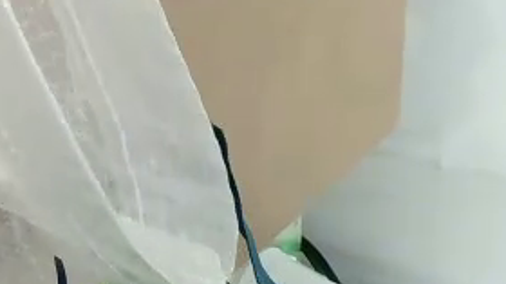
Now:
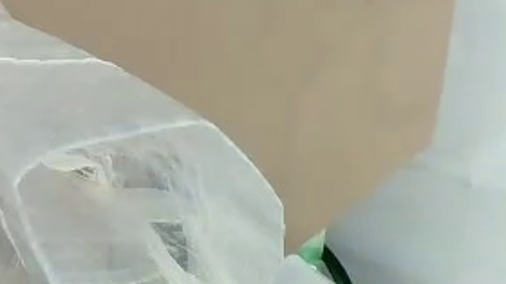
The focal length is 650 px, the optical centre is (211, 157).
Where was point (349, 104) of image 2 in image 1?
[313, 87]
